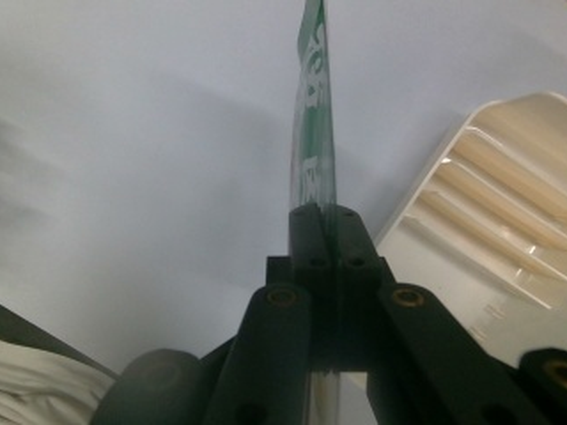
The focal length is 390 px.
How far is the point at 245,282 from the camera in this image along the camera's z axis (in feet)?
1.181

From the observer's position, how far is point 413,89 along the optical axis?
1.074 feet

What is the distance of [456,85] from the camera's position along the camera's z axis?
1.068 feet

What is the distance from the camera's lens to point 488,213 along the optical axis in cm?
32.4

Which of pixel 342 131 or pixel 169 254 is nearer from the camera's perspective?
pixel 342 131

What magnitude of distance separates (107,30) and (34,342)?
1.282 feet

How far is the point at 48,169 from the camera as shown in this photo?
35.2 centimetres

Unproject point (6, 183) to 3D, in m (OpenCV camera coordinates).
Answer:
(-0.257, -0.027, 0.357)

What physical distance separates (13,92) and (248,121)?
21.3 centimetres

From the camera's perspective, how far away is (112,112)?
0.342 meters

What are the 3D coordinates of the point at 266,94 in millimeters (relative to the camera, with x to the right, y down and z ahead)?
(-14, -102, 333)

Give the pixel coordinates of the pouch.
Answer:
(316, 133)

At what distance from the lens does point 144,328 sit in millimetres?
373

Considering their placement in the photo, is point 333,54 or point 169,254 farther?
point 169,254

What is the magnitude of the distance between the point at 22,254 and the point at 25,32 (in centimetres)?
20.1

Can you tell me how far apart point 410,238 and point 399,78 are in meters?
0.139

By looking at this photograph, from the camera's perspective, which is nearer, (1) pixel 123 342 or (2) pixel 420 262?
(2) pixel 420 262

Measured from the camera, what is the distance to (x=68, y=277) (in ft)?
1.208
